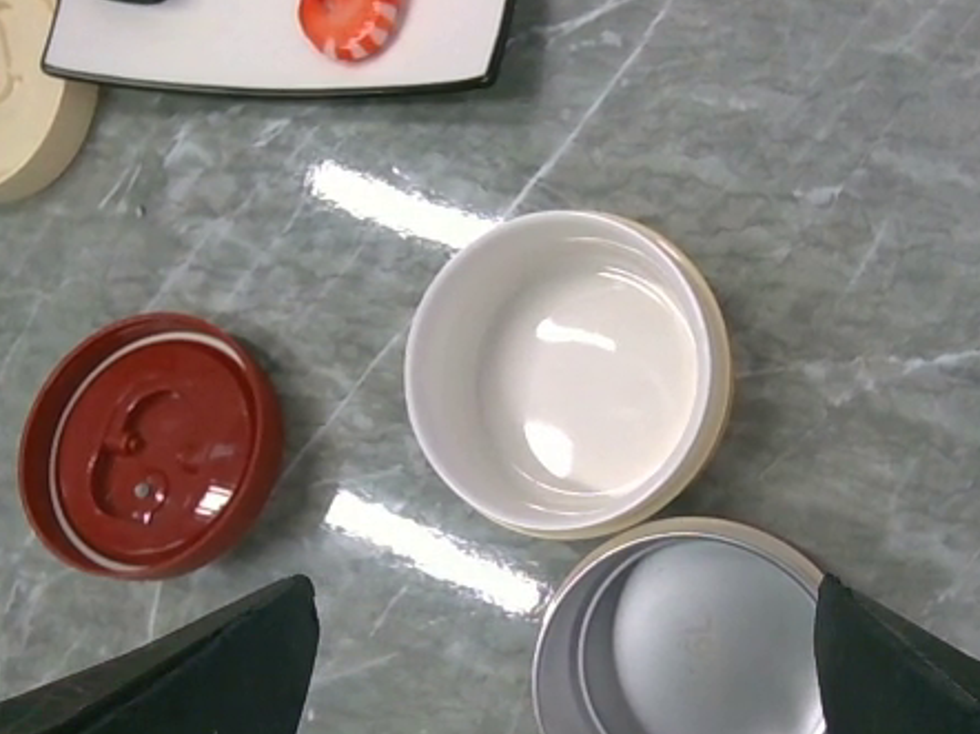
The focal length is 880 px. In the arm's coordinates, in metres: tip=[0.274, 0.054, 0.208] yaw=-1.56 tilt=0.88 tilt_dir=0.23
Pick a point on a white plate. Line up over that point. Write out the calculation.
White plate: at (227, 32)
Where the gripper would land: (694, 538)
Gap right in the picture ≈ -0.208 m
Gap up in the picture ≈ 0.211 m
Picture right, in the arm's axes = (cos(yaw), sin(yaw)) = (cos(-1.56), sin(-1.56)) = (0.011, -1.000)
Picture up, in the arm's axes = (-sin(yaw), cos(yaw)) = (1.000, 0.011)
Move = gap right × picture right + gap up × picture up = -0.208 × (0.011, -1.000) + 0.211 × (1.000, 0.011) = (0.209, 0.210) m
New position = tip + move = (0.274, 0.054) + (0.209, 0.210) = (0.483, 0.264) m
Distance to move = √(0.209² + 0.210²) = 0.296 m
Lined up to begin with (within 0.02 m)? 0.296 ≥ 0.02, so no
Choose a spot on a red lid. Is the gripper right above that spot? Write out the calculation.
Red lid: at (154, 435)
Where the gripper would land: (694, 538)
Gap right in the picture ≈ -0.245 m
Gap up in the picture ≈ 0.038 m
Picture right, in the arm's axes = (cos(yaw), sin(yaw)) = (cos(-1.56), sin(-1.56)) = (0.011, -1.000)
Picture up, in the arm's axes = (-sin(yaw), cos(yaw)) = (1.000, 0.011)
Move = gap right × picture right + gap up × picture up = -0.245 × (0.011, -1.000) + 0.038 × (1.000, 0.011) = (0.035, 0.245) m
New position = tip + move = (0.274, 0.054) + (0.035, 0.245) = (0.309, 0.299) m
Distance to move = √(0.035² + 0.245²) = 0.247 m
Lined up (within 0.02 m)? 0.247 ≥ 0.02, so no
